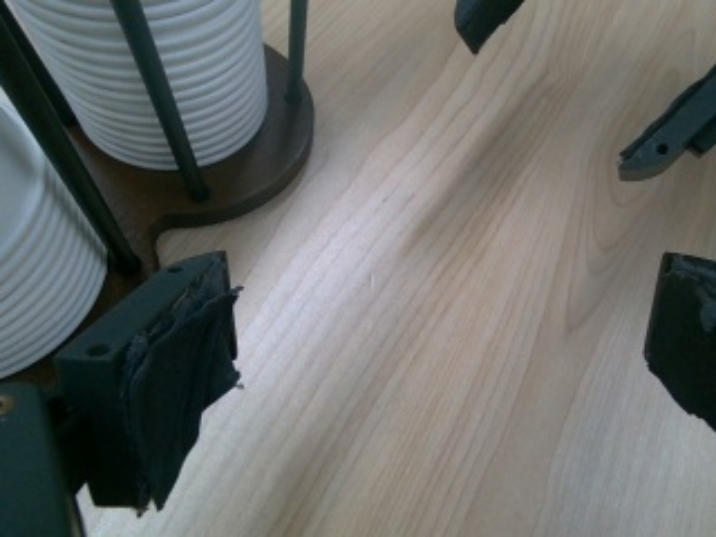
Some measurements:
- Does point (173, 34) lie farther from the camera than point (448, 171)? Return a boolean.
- false
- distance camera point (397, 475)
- 0.162 m
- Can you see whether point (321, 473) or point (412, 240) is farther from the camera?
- point (412, 240)
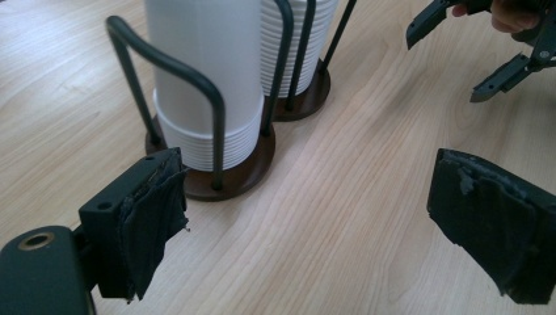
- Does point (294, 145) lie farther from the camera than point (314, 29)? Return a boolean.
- true
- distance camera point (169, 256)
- 0.198 m
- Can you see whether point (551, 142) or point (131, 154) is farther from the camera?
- point (551, 142)
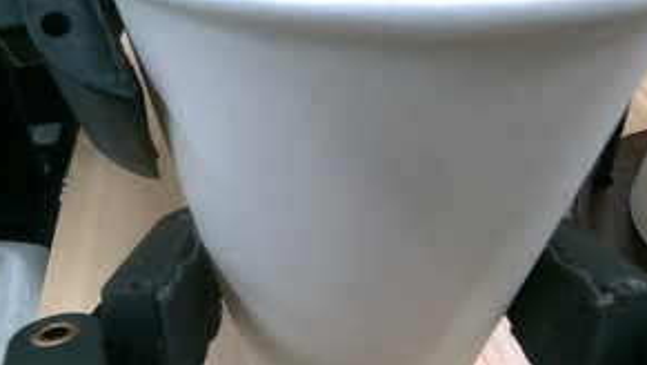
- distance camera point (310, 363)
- 0.076 m
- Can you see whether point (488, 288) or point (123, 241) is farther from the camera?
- point (123, 241)
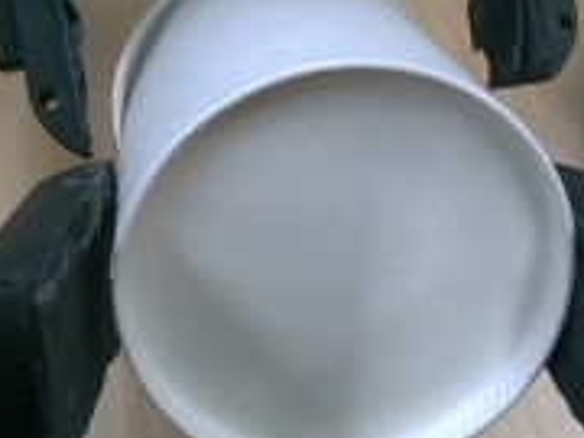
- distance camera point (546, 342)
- 0.084 m
